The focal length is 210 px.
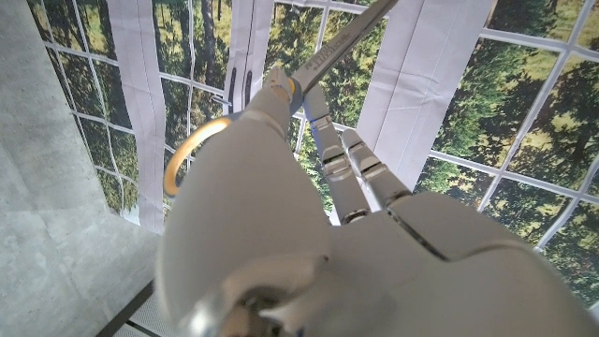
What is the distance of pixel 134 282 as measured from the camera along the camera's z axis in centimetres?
129.5

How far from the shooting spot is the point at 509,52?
353 millimetres

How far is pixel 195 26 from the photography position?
51.0cm

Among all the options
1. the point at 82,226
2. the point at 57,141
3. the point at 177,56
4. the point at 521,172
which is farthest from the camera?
the point at 82,226

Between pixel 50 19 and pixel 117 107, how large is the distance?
0.292m

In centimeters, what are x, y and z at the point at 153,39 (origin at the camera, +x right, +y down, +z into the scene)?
(-37.9, -32.8, 55.8)

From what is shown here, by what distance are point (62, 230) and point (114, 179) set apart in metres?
0.328

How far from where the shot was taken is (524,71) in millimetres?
355

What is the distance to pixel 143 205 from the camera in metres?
0.809

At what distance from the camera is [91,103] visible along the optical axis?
742 mm

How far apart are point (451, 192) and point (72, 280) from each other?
152.1 centimetres

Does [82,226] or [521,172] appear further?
[82,226]

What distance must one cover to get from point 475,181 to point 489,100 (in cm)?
14.0

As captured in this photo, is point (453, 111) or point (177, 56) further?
point (177, 56)

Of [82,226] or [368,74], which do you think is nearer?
[368,74]

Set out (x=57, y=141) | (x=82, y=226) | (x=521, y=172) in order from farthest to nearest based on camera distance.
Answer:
(x=82, y=226) > (x=57, y=141) > (x=521, y=172)

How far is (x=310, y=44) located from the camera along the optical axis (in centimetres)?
42.9

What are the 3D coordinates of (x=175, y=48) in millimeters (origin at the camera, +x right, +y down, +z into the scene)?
(-313, -302, 548)

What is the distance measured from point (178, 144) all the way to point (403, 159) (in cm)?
62.0

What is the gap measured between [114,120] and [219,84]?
491 mm

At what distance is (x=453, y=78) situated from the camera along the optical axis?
381 mm

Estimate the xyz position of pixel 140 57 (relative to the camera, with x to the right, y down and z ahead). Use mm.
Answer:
(-437, -303, 593)

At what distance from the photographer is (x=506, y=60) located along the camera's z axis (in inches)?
14.04
